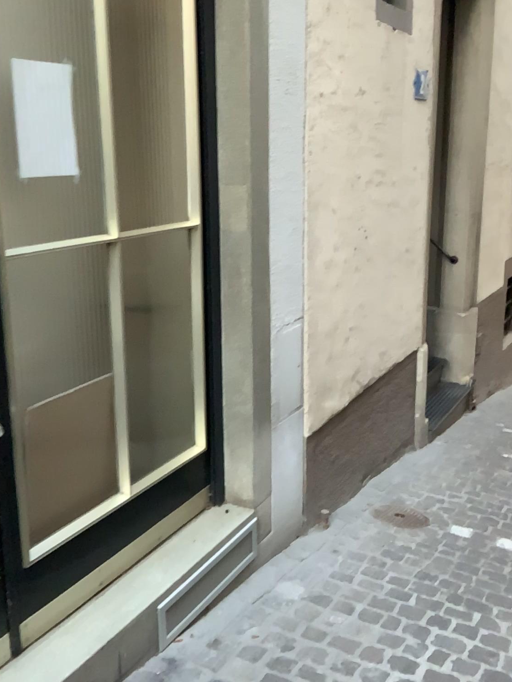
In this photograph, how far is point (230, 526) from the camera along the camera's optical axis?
110 inches

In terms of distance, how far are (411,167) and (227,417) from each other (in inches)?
82.8

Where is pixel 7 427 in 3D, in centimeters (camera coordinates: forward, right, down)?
(194, -65, 23)

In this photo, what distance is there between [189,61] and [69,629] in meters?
1.89

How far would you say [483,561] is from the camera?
10.5 ft

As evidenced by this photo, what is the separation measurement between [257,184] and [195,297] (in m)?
0.47

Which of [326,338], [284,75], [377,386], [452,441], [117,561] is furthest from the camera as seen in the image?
[452,441]

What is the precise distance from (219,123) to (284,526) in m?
1.69

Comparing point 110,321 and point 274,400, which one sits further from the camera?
point 274,400

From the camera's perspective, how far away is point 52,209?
2207mm

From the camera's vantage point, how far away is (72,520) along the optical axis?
7.52ft

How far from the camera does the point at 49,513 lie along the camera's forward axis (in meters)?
2.20

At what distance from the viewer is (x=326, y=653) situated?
2439 mm

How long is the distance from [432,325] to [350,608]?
2.38m

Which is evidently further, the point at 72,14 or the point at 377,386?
the point at 377,386

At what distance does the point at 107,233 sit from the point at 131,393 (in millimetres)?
802

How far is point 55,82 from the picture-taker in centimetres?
197

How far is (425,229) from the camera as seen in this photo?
446 cm

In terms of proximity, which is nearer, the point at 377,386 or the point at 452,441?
the point at 377,386

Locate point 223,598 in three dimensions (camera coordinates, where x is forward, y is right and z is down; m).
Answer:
(2.70, -0.12, 0.93)

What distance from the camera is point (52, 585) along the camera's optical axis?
2176mm

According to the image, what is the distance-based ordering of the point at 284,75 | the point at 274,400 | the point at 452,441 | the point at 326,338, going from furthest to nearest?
the point at 452,441, the point at 326,338, the point at 274,400, the point at 284,75

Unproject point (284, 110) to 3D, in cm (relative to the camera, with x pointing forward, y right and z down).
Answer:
(268, 11, -86)
